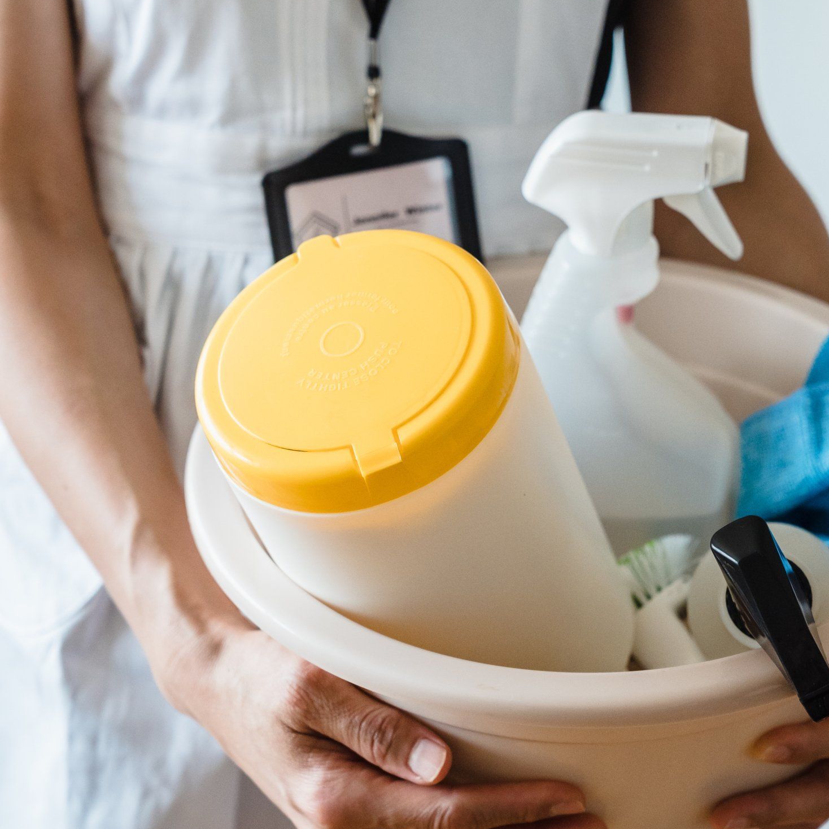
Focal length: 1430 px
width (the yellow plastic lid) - 123 mm
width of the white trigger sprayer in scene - 105 mm
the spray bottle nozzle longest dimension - 95 mm
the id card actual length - 106 mm
